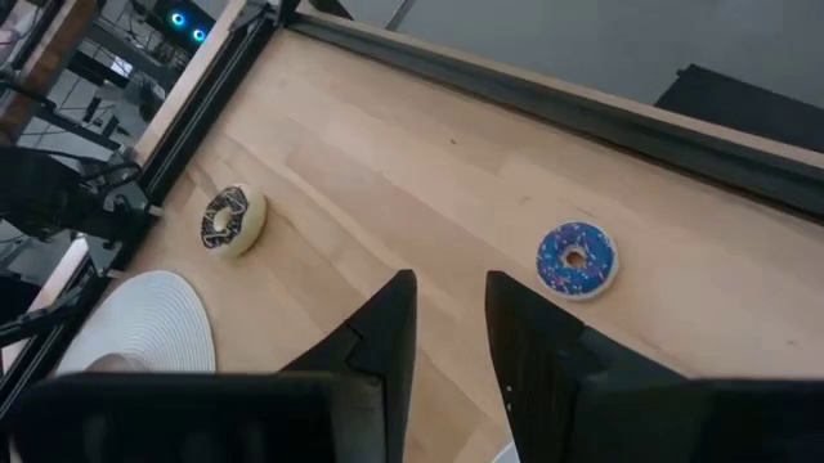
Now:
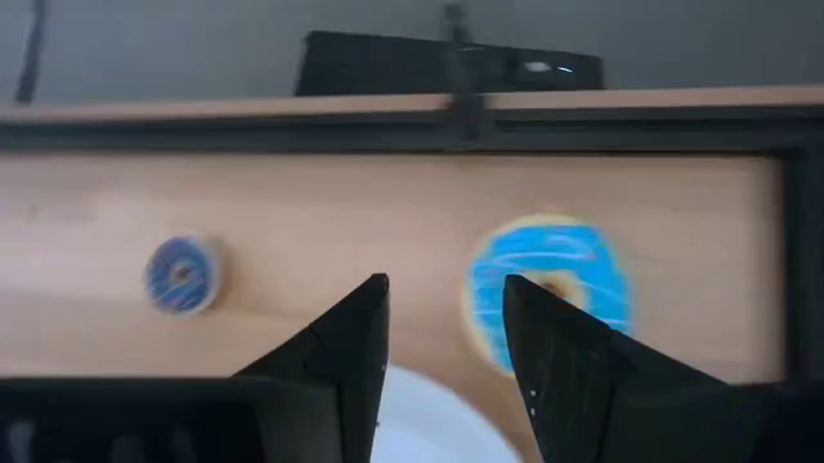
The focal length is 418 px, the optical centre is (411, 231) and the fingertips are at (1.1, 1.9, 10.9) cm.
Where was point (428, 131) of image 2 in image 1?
out of view
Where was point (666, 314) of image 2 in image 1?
out of view
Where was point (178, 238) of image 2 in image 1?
[584, 225]
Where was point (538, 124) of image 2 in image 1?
out of view
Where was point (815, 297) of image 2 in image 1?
out of view
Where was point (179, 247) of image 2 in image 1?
[582, 233]
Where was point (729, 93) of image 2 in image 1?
out of view
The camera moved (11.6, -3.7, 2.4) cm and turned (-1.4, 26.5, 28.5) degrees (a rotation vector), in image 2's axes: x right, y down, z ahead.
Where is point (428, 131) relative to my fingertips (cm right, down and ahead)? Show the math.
In image 1: out of view, so can't triangulate
Depth by eye ≈ 22.9 cm
Right of the camera = (x - centre x) * depth / focal length = (428 - 411) * 22.9 / 418 = 0.9 cm
Down from the camera = (y - centre y) * depth / focal length = (131 - 231) * 22.9 / 418 = -5.5 cm
From the fingertips = (right, down, depth) - fingertips = (0.9, -5.5, 22.9) - (1.1, 1.9, 10.9) = (-0.2, -7.4, 12.0) cm
Between the fingers? no
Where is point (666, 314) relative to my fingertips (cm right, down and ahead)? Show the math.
In image 1: out of view, so can't triangulate
Depth by eye ≈ 20.4 cm
Right of the camera ≈ 12.6 cm
Down from the camera ≈ 4.1 cm
From the fingertips = (right, down, depth) - fingertips = (12.6, 4.1, 20.4) - (1.1, 1.9, 10.9) = (11.5, 2.2, 9.5) cm
Between the fingers? no
